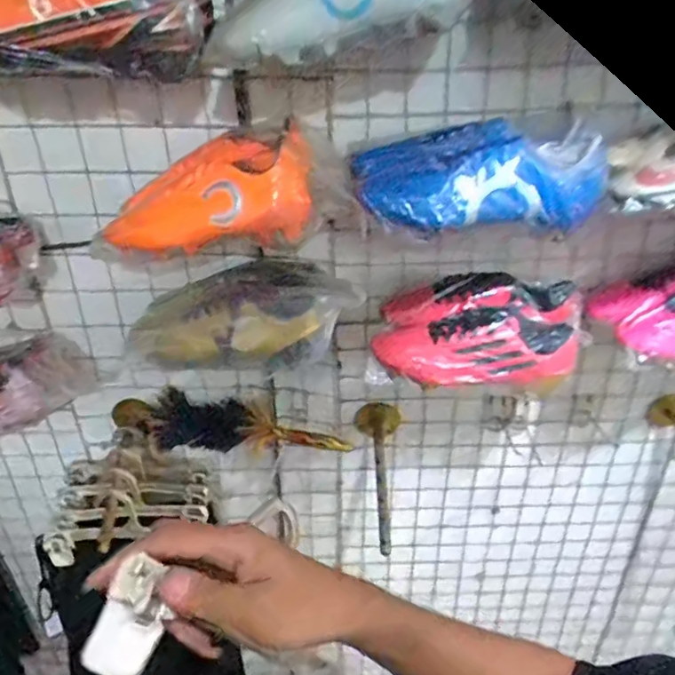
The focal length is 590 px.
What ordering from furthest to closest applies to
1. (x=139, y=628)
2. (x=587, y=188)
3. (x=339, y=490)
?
(x=339, y=490)
(x=587, y=188)
(x=139, y=628)

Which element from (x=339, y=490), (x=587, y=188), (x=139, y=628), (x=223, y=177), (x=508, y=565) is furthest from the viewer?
(x=508, y=565)

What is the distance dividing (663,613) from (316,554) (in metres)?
0.757

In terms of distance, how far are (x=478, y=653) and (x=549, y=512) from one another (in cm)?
79.9

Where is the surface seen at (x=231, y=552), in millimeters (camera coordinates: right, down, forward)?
(-62, 126, 348)

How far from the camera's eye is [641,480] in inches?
42.25

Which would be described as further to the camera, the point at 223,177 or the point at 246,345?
the point at 246,345

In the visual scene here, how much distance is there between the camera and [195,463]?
40.55 inches

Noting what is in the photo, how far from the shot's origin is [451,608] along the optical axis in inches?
49.98

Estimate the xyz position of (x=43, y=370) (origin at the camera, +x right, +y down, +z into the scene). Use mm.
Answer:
(-401, 46, 812)

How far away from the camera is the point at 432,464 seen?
107.7 centimetres

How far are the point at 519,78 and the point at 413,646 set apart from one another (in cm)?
73.1

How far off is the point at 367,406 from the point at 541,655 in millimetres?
586

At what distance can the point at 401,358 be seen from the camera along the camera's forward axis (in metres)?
0.753

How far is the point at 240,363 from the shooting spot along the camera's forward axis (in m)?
0.722

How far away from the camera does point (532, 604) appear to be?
1.285 meters

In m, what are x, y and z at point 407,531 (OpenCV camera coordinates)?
(0.137, 0.381, 1.168)

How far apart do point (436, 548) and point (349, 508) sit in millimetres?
213

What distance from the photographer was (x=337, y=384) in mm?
974

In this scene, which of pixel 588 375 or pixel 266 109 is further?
pixel 588 375

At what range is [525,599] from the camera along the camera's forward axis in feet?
4.182

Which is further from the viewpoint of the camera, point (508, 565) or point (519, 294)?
point (508, 565)

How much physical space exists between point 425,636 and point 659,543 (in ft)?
3.280
